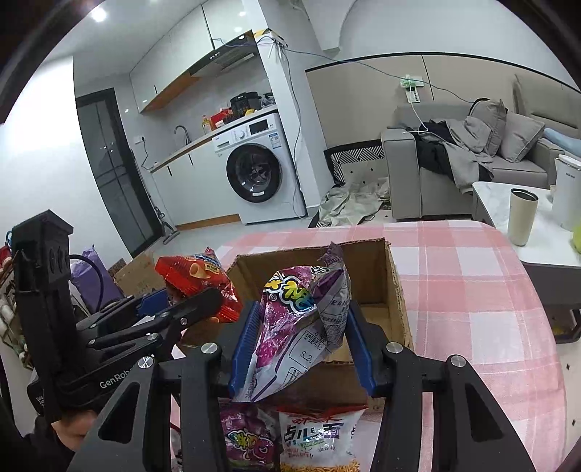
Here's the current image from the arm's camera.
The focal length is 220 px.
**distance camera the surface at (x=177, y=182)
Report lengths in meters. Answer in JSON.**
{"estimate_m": 2.218}

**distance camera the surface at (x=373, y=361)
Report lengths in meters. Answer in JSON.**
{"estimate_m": 0.070}

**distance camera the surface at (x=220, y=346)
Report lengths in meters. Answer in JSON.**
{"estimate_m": 0.078}

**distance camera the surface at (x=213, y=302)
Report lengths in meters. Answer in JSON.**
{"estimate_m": 0.132}

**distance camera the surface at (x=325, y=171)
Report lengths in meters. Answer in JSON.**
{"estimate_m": 1.906}

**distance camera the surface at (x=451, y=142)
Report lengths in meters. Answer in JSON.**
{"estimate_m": 1.049}

